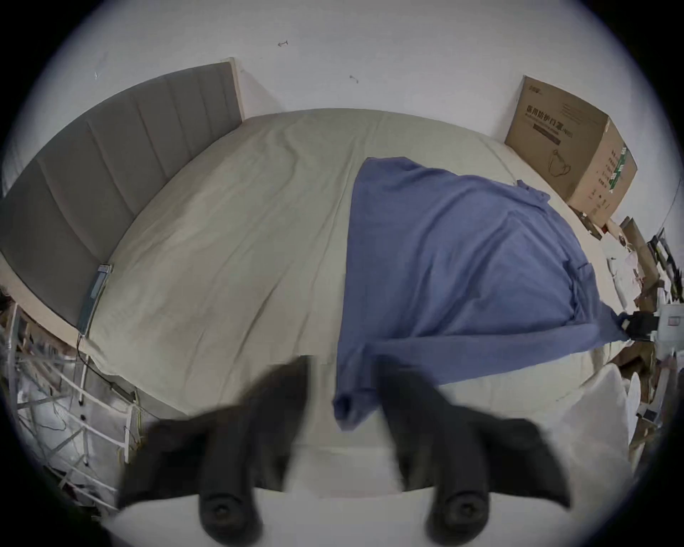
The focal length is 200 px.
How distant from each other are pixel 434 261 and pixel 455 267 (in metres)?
0.029

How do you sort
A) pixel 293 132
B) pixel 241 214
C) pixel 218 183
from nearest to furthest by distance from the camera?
1. pixel 241 214
2. pixel 218 183
3. pixel 293 132

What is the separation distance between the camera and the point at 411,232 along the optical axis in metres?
0.268

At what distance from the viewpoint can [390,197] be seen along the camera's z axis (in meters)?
0.315

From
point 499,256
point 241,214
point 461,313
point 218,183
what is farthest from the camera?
point 218,183

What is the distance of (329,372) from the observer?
172 millimetres

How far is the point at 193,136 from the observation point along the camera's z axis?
474 mm

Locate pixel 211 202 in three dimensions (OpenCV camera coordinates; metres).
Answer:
(-0.254, -0.139, 0.325)

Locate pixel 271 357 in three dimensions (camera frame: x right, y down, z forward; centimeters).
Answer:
(-6.8, 8.0, 17.8)

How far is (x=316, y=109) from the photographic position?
0.770 meters

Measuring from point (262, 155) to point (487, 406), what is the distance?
0.631 meters

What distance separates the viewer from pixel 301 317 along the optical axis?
20.3 centimetres

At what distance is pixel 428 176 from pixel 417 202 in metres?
0.098

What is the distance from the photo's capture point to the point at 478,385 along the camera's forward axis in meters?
0.155

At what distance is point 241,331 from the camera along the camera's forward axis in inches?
7.57

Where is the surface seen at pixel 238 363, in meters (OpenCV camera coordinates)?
(-0.104, 0.088, 0.173)

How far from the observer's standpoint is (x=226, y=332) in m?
0.190

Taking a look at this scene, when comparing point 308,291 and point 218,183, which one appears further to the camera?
point 218,183

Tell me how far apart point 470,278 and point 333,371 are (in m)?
0.197

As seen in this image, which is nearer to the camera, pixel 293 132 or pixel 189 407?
pixel 189 407

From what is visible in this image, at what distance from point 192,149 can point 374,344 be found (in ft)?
2.657

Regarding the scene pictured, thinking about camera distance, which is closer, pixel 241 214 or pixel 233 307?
pixel 233 307

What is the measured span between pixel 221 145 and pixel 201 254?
0.548 m
